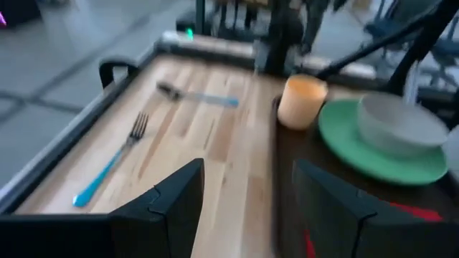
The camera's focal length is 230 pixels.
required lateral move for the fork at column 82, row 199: left
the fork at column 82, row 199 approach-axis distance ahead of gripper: 19.2 cm
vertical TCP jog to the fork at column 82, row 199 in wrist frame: 15.9 cm down
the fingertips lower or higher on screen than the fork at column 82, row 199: higher
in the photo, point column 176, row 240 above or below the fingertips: below
